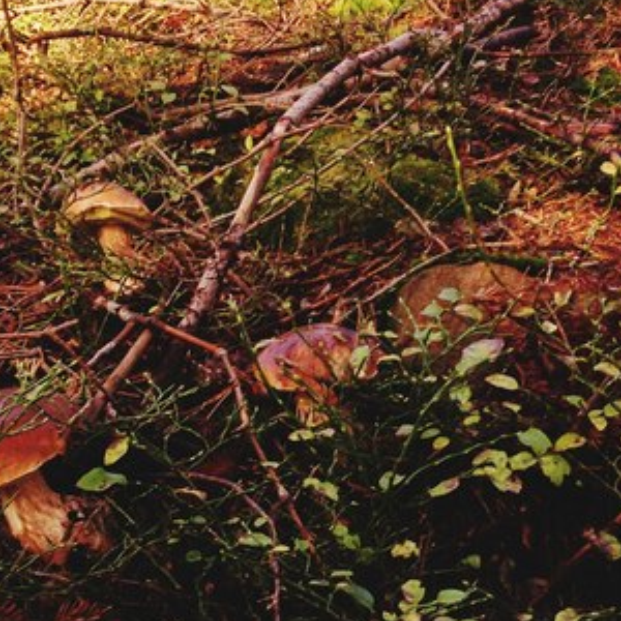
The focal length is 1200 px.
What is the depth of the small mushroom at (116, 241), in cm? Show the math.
Endpoints: (79, 186), (140, 287)
Real span ≈ 10.2 cm
Apparent span = √((140 - 79)² + (287 - 186)²) = 118 px
Depth = focal length · real span / apparent span = 1200 · 10.2 / 118 = 103.7 cm
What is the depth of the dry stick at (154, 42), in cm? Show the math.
Endpoints: (18, 34), (309, 50)
Real span ≈ 31.2 cm
Apparent span = √((309 - 18)² + (50 - 34)²) = 291 px
Depth = focal length · real span / apparent span = 1200 · 31.2 / 291 = 128.7 cm
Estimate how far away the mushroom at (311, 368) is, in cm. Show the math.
Endpoints: (297, 415), (374, 340)
Real span ≈ 7.7 cm
Apparent span = √((374 - 297)² + (415 - 340)²) = 107 px
Depth = focal length · real span / apparent span = 1200 · 7.7 / 107 = 86.4 cm
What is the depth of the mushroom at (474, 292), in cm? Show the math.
Endpoints: (394, 305), (535, 289)
Real span ≈ 11.1 cm
Apparent span = √((535 - 394)² + (305 - 289)²) = 142 px
Depth = focal length · real span / apparent span = 1200 · 11.1 / 142 = 93.8 cm
